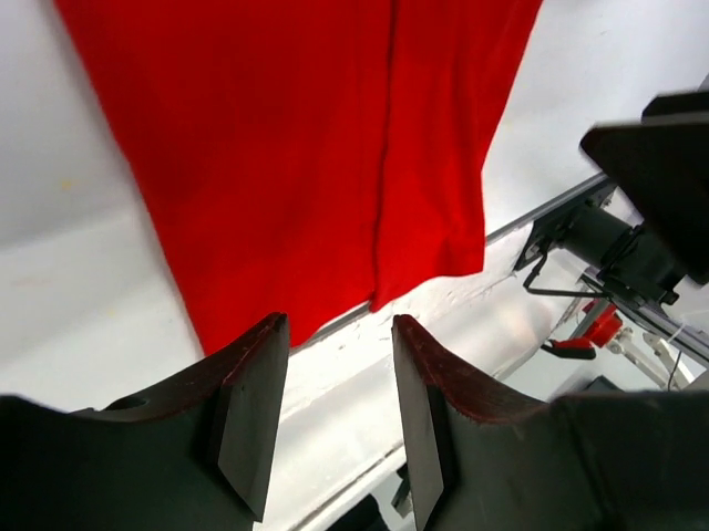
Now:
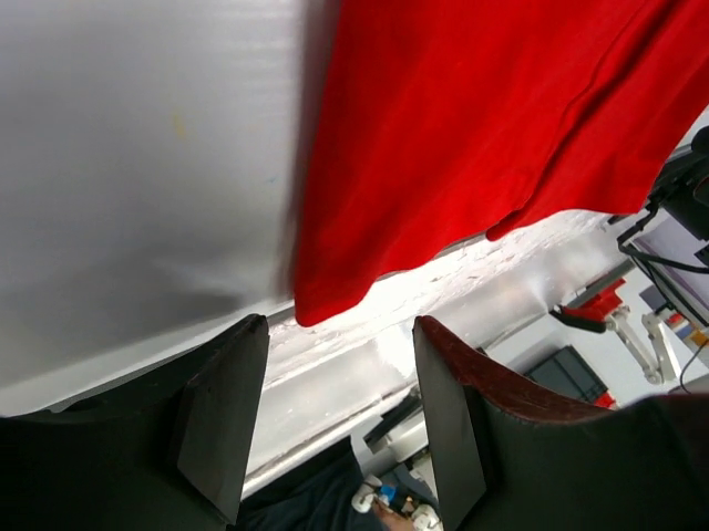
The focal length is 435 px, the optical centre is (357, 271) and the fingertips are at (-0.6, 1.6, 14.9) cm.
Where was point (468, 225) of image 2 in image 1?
[335, 305]
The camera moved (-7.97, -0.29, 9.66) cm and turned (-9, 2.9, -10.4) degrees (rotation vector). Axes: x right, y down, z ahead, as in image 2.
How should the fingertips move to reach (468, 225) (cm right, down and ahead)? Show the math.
In image 1: (335, 305)
Lens distortion: small
With the camera's turn undone = (335, 305) rotated by (9, -2.9, 10.4) degrees = (313, 230)
Parallax in x = 313 - 468 = -155 px
Pixels from centre = 313 - 357 = -44 px
Depth = (focal length * move right - pixels from centre * move ahead) / parallax = (435 * (-7.97) - (-44) * 9.66) / (-155) = (-3466.95 - (-425.04)) / (-155) = -3041.91 / (-155) = 19.6 cm
Right of the camera = (x - centre x) * depth / focal length = (468 - 357) * 19.6 / 435 = 5.0 cm
Down from the camera = (y - centre y) * depth / focal length = (225 - 271) * 19.6 / 435 = -2.1 cm
Offset = (right, down, depth) - fingertips = (5.0, -2.1, 19.6) - (-0.6, 1.6, 14.9) = (5.6, -3.7, 4.7) cm
Would closing now pinch that exact spot? no
